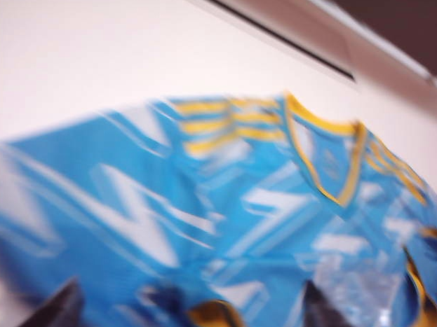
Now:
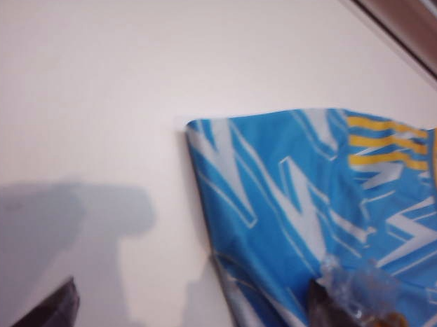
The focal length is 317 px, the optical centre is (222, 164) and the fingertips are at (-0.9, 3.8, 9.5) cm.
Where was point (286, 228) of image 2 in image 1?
[117, 241]
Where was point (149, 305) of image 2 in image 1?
out of view
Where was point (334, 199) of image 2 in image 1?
[173, 196]
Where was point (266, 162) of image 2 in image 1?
[75, 178]
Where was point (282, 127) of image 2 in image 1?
[92, 135]
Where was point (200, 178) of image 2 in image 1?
out of view
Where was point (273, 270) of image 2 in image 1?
[96, 293]
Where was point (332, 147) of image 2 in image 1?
[163, 142]
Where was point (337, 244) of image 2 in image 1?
[185, 241]
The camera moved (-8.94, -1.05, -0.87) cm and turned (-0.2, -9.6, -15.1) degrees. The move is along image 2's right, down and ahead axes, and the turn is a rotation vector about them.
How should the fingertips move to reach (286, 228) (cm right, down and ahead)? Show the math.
Same point in image 1: (117, 241)
Lens distortion: small
Corrected for the turn = (117, 241) rotated by (0.2, 9.6, 15.1) degrees = (158, 215)
Disparity in x = 158 - 286 = -128 px
Pixels from centre = 158 - 222 = -64 px
Depth = (focal length * move right - pixels from centre * move ahead) / disparity = (317 * (-8.94) - (-64) * (-0.87)) / (-128) = (-2833.98 - 55.68) / (-128) = -2889.66 / (-128) = 22.6 cm
Right of the camera = (x - centre x) * depth / focal length = (286 - 222) * 22.6 / 317 = 4.6 cm
Down from the camera = (y - centre y) * depth / focal length = (228 - 164) * 22.6 / 317 = 4.6 cm
Offset = (right, down, depth) - fingertips = (4.6, 4.6, 22.6) - (-0.9, 3.8, 9.5) = (5.5, 0.8, 13.1) cm
Between the fingers? no
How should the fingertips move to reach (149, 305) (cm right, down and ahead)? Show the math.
Same point in image 1: out of view, so can't triangulate
Depth by eye ≈ 16.8 cm
Right of the camera = (x - centre x) * depth / focal length = (149 - 222) * 16.8 / 317 = -3.9 cm
Down from the camera = (y - centre y) * depth / focal length = (305 - 164) * 16.8 / 317 = 7.5 cm
Offset = (right, down, depth) - fingertips = (-3.9, 7.5, 16.8) - (-0.9, 3.8, 9.5) = (-3.0, 3.7, 7.3) cm
Between the fingers? no
